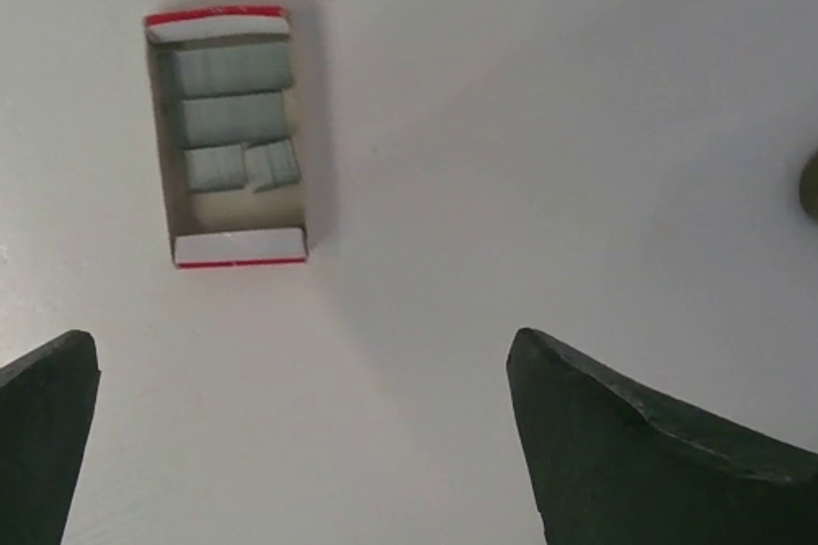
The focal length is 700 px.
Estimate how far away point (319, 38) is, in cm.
18.9
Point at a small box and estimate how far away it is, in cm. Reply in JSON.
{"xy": [219, 48], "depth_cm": 18.9}
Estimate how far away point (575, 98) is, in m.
0.19
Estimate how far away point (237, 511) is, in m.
0.23
